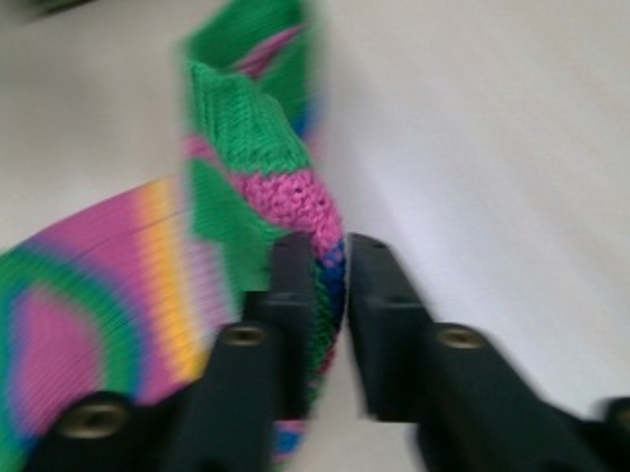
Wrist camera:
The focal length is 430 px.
From the viewpoint of this photo, the point at 487,219 is 22.1 centimetres away.
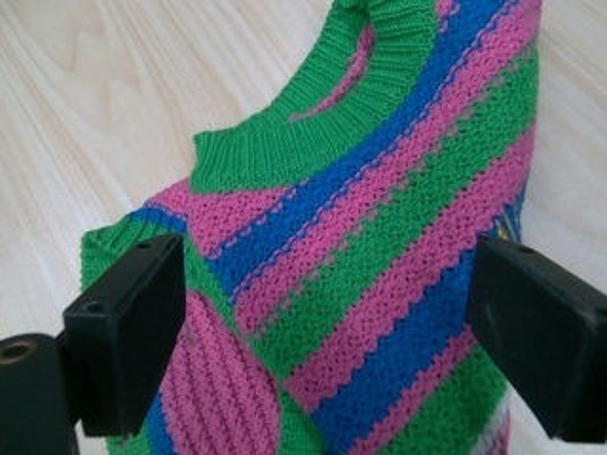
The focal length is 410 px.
From the viewpoint of this photo, the point at 48,23 is 20.0 centimetres away.
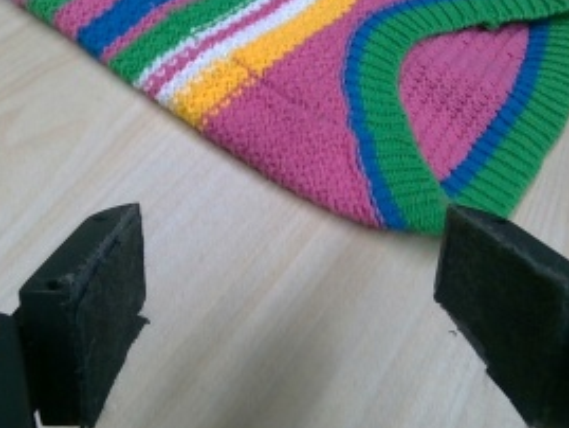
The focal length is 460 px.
From the viewpoint of this photo, the point at 180,77 is 16.6 centimetres away.
